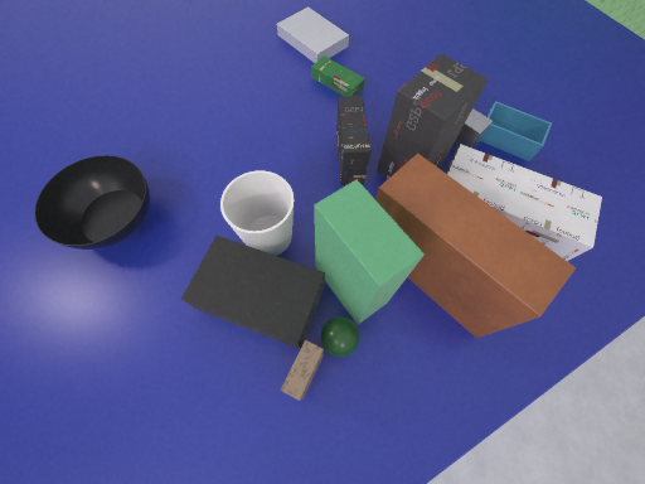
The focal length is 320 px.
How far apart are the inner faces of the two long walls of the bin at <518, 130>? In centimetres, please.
4.3

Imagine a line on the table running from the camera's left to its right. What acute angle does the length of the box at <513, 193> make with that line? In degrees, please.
27

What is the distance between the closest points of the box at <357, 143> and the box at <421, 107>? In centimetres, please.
2.1

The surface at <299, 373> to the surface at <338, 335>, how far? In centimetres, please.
6.0

